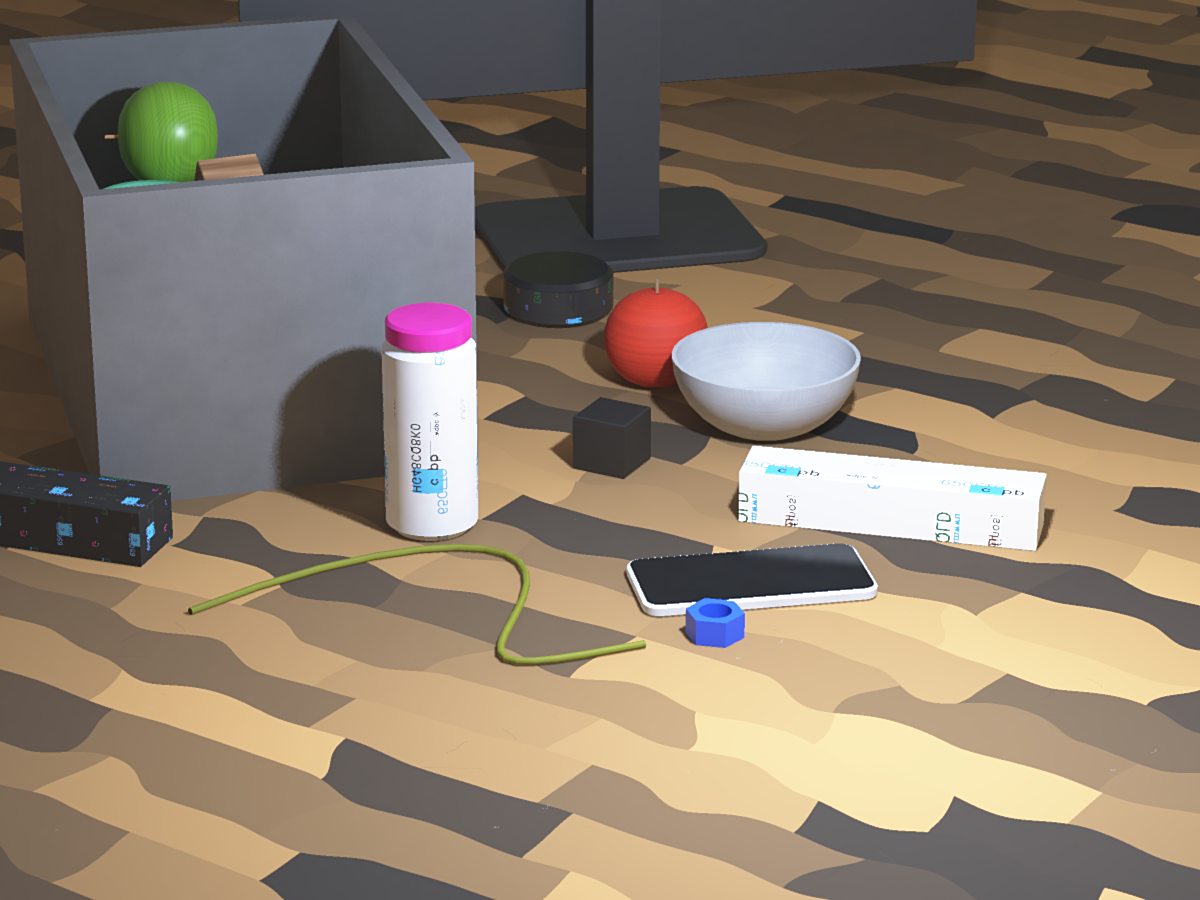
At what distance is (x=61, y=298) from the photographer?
2.32 meters

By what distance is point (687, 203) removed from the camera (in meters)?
2.77

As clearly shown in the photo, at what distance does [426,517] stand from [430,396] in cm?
8.5

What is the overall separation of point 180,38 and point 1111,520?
2.628ft

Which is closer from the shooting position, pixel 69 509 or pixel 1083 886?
pixel 1083 886

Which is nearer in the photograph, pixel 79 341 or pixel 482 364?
pixel 79 341

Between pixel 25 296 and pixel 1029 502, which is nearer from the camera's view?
pixel 1029 502

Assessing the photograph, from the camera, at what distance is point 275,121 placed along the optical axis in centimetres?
254.0

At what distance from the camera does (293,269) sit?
2194 millimetres

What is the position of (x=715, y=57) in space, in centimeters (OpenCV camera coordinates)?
(9.4, -31.8, 268.2)

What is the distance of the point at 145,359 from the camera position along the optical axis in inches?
86.17

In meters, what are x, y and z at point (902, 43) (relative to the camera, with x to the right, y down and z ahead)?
(0.248, -0.334, 2.718)

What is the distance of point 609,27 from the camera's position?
2.62m

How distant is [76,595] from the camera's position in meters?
2.10

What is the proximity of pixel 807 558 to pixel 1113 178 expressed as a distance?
2.811ft

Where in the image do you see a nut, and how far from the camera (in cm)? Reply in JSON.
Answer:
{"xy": [715, 623], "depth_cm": 202.4}

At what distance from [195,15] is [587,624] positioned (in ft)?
4.76

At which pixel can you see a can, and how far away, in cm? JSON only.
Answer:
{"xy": [558, 289], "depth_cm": 251.7}

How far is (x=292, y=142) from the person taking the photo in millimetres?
2550
